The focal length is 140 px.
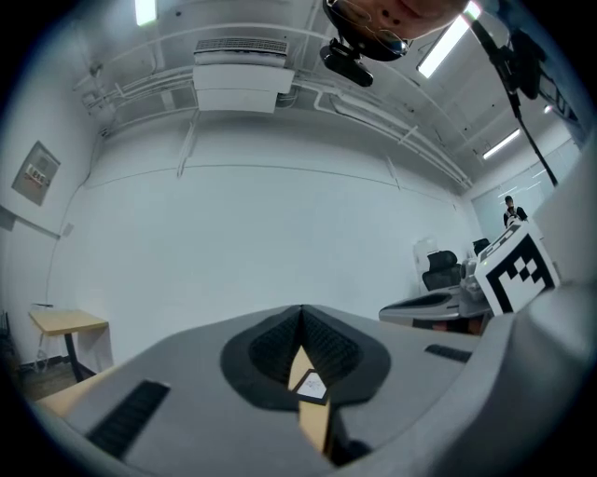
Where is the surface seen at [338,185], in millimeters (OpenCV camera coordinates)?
(343, -467, 1178)

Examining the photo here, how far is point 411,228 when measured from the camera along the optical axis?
132.7cm

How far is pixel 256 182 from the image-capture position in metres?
0.972

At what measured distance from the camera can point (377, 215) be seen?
3.964 ft

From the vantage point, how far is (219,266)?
29.56 inches

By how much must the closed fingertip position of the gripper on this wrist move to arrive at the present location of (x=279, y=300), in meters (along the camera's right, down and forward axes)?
(-0.126, 0.315, 0.680)

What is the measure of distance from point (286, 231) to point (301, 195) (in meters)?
0.323

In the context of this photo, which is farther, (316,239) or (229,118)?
(229,118)

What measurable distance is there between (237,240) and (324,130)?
5.165 feet

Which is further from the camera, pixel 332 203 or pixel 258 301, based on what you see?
pixel 332 203

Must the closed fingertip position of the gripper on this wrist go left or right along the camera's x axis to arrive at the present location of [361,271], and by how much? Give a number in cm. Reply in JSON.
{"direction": "right", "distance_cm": 45.7}

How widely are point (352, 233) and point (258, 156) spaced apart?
98.3 centimetres

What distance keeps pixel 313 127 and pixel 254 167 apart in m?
0.990

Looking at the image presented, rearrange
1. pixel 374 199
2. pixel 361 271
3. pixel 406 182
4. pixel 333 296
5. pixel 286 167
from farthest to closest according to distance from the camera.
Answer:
pixel 406 182 → pixel 374 199 → pixel 286 167 → pixel 361 271 → pixel 333 296

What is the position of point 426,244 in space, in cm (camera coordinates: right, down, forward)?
(126.0, 6.0, 111.3)

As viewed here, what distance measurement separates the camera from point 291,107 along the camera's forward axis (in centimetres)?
128.4

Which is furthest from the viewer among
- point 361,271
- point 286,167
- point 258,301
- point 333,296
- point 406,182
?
point 406,182

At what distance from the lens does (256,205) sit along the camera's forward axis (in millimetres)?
921

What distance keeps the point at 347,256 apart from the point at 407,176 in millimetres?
1742

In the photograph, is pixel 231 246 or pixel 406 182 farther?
pixel 406 182

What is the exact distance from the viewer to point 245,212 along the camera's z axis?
0.885m

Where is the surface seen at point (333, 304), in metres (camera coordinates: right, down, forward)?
(0.225, 0.435, 0.865)

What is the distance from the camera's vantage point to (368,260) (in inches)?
40.80

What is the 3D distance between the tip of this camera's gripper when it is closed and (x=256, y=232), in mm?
813

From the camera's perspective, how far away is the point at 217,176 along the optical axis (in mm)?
905

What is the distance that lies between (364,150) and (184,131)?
6.634 ft

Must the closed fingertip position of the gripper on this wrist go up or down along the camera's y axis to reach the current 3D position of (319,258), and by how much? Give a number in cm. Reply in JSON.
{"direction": "down", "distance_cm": 8.2}
